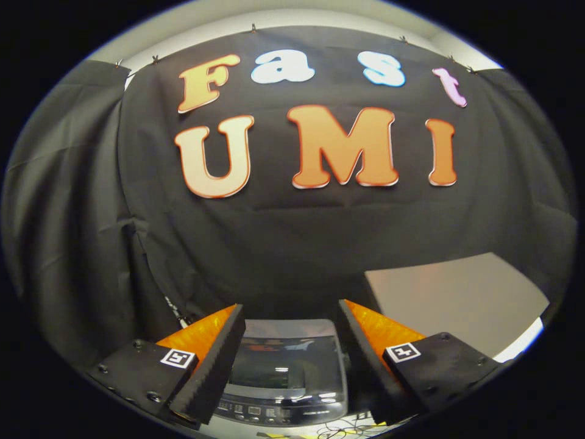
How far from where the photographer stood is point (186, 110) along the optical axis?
0.554m

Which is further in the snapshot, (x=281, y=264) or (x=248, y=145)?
(x=281, y=264)

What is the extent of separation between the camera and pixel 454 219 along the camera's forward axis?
0.644 meters

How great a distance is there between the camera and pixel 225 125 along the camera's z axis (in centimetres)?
57.4

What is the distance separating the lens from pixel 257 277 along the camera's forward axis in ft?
2.448

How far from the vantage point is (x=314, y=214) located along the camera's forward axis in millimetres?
659

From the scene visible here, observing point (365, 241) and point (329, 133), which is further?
point (365, 241)

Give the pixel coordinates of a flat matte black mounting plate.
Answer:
(138, 369)

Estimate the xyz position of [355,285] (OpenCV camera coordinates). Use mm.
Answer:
(259, 309, 733)

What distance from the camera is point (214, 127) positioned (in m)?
0.580

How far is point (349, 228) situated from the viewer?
2.198 ft

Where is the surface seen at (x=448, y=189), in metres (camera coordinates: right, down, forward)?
(0.647, -0.146, 0.607)

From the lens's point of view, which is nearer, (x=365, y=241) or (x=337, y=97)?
(x=337, y=97)

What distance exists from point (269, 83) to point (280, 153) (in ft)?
1.045

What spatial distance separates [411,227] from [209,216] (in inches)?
30.52

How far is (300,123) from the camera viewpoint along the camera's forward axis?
0.562 m

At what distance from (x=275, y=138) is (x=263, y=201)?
9.71 inches

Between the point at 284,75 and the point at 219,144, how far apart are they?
380mm
